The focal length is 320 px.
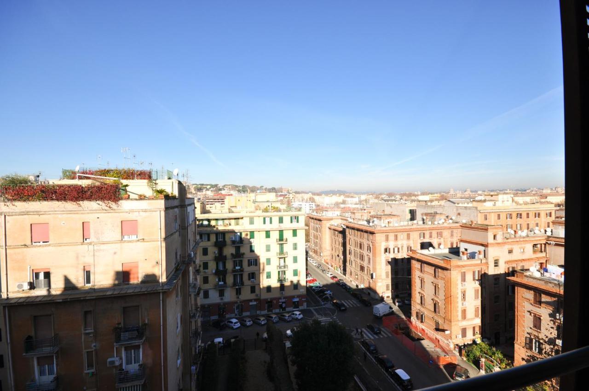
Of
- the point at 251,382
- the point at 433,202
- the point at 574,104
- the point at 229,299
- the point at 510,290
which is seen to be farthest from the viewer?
the point at 433,202

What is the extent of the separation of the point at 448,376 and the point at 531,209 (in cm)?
3871

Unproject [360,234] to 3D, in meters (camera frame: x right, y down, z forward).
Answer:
(8.97, 5.34, 43.56)

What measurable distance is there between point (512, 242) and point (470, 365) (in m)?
11.1

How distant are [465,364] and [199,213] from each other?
28.9 m

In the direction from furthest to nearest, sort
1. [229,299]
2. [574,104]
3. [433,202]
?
[433,202] > [229,299] > [574,104]

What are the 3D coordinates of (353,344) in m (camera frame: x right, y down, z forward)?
(3.72, 9.48, 20.36)

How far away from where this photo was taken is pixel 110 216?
13273mm

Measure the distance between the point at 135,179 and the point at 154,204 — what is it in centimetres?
273

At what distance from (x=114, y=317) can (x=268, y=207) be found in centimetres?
2498

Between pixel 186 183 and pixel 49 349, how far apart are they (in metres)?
12.4

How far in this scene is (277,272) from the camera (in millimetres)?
36094

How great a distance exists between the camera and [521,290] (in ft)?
68.1

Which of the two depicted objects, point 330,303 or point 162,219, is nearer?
point 162,219

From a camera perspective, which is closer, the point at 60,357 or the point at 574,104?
the point at 574,104

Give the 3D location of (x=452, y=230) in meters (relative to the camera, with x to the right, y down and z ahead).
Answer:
(21.00, 4.69, 42.75)

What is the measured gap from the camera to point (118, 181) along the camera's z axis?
14633 mm

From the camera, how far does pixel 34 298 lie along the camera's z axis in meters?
12.1

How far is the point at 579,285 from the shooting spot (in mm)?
1796

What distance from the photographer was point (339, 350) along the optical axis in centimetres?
1923

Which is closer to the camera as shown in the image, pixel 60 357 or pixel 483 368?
pixel 60 357

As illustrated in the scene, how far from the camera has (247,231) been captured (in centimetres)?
3516

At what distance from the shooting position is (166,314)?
1359 cm
